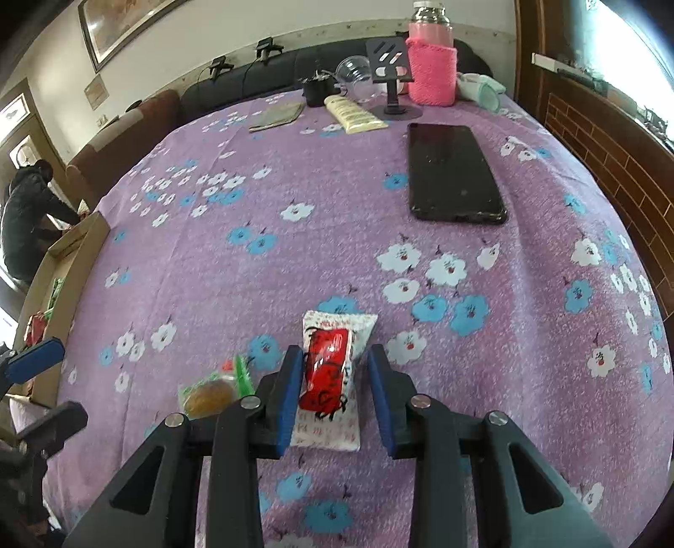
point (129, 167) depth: 101.6 cm
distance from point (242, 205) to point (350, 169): 10.8 cm
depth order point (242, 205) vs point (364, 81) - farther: point (364, 81)
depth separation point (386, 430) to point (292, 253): 10.7 cm
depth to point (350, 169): 22.9 cm
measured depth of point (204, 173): 29.3 cm
